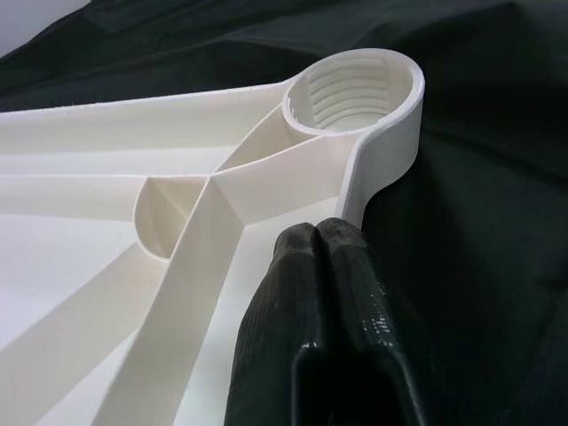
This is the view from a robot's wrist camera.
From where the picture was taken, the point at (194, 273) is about 0.129 m away.
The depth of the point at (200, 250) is 0.132 m.
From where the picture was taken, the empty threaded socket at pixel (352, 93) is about 0.144 m away.
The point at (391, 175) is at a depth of 0.134 m.
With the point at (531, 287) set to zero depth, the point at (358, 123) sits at 0.039 m.
